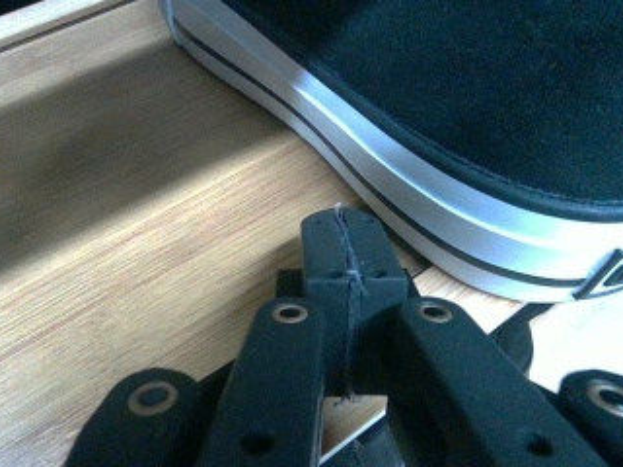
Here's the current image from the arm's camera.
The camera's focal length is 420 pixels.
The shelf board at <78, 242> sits 0.123 metres from the camera.
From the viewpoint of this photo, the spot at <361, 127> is 0.121 metres away.
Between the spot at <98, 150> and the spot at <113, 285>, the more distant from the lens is the spot at <98, 150>.
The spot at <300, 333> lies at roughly 0.067 metres from the camera.
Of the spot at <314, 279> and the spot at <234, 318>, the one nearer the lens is the spot at <314, 279>.
